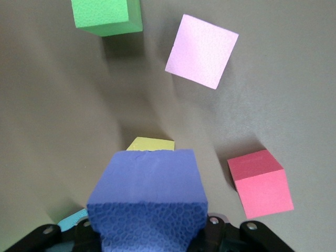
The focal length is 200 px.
What distance separates the spot at (x=251, y=214) from the camera in inches? Use a full sentence.
In camera coordinates, the spot at (x=251, y=214) has a depth of 10.1 in.
Let me know the depth of the yellow block at (x=152, y=143). Measure in inches. Use a full sentence.
The range from the camera to the yellow block at (x=152, y=143) is 11.4 in.
Work out how far the spot at (x=253, y=94) is from the camera's viewpoint. Measure in inches. Use a full sentence.
Measured from the camera, the spot at (x=253, y=94) is 10.8 in away.
What's the spatial distance between the purple block at (x=147, y=204) and the yellow block at (x=152, y=143) in inches? Use a full sentence.
Going straight from the purple block at (x=147, y=204) to the yellow block at (x=152, y=143) covers 7.5 in.
Checking: how far is the spot at (x=91, y=220) from the spot at (x=141, y=164) in inches? Use a full sentence.
From the spot at (x=91, y=220) to the spot at (x=141, y=164) it is 1.8 in.
So how far away from us is the purple block at (x=147, y=204) in this picture in inches? Use a full sentence.
The distance from the camera to the purple block at (x=147, y=204) is 4.0 in.
The spot at (x=141, y=164) closer than 3 in to the lens? Reply YES or NO.
NO.
